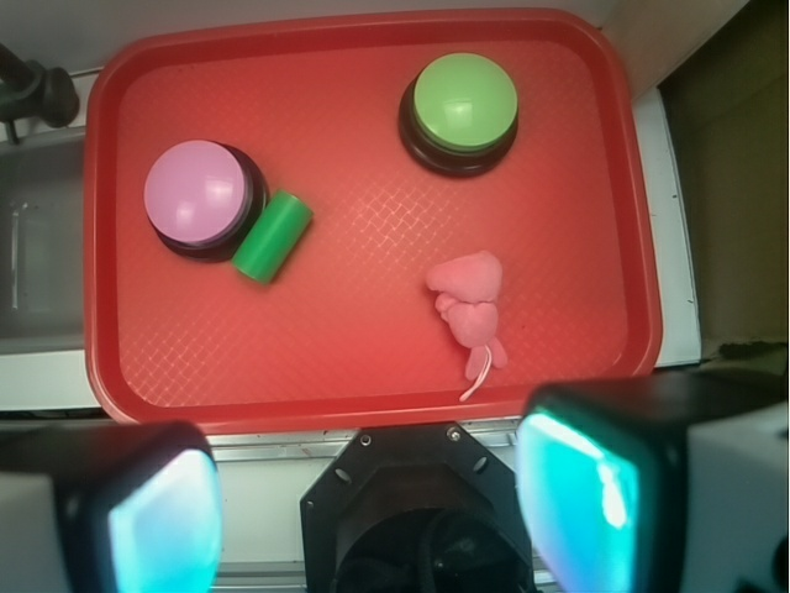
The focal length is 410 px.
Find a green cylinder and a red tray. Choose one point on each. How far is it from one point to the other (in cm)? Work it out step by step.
Green cylinder: at (273, 236), depth ≈ 26.9 cm
Red tray: at (359, 358), depth ≈ 29.0 cm
Gap in the image plane ≈ 10.1 cm
Depth gap = 29.0 − 26.9 = 2.1 cm
Straight-line distance = √(gap in the image plane² + depth gap²) = √(10.1² + 2.1²) = 10.3 cm
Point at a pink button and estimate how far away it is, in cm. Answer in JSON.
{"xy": [199, 193], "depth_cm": 26.2}
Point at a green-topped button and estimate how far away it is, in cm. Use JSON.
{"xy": [463, 110], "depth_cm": 27.3}
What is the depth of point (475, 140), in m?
0.275
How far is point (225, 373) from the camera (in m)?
0.289
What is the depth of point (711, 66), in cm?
26.0
